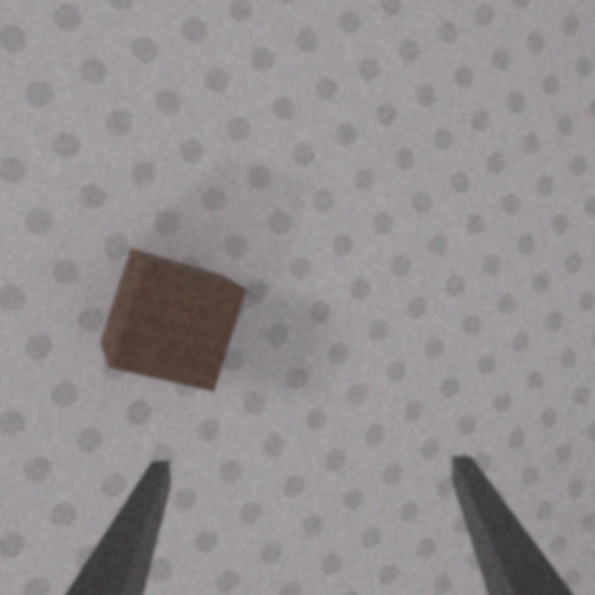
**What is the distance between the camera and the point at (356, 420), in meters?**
0.266

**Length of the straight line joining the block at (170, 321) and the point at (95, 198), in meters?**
0.050

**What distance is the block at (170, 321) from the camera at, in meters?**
0.204

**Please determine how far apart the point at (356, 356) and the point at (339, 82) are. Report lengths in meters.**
0.098

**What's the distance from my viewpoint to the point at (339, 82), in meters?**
0.242

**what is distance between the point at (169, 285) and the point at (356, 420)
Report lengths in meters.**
0.099

